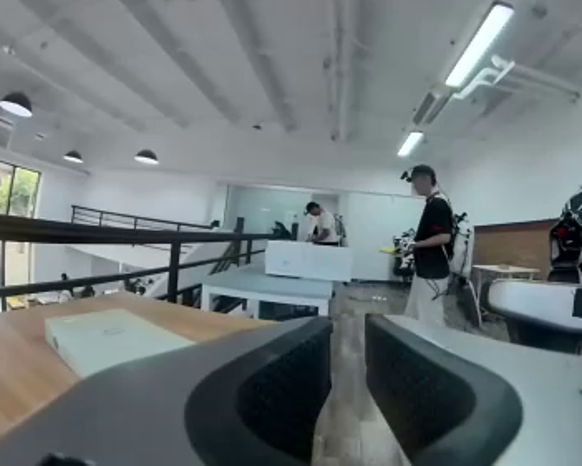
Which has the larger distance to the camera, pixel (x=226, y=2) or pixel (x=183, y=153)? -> pixel (x=183, y=153)
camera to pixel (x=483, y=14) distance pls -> ~1.43 m
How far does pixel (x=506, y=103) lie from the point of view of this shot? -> ~2.71 m
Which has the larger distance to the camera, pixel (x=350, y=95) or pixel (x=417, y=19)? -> pixel (x=350, y=95)
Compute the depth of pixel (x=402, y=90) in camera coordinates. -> ~3.40 m
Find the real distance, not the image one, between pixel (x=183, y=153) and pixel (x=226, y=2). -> ~4.75 m
